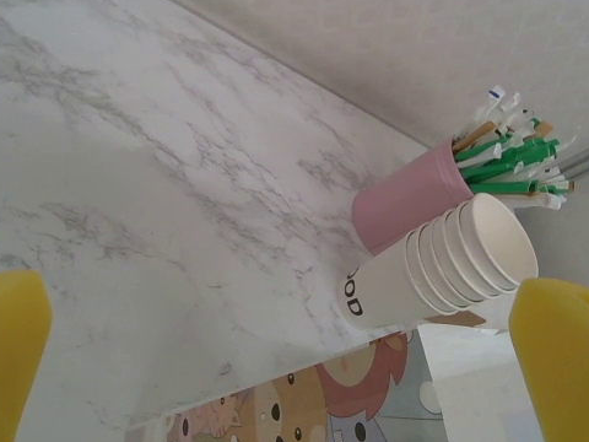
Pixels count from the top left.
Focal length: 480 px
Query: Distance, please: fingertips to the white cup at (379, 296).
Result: 413 mm
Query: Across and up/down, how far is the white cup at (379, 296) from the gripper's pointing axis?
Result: right by 98 mm / down by 288 mm
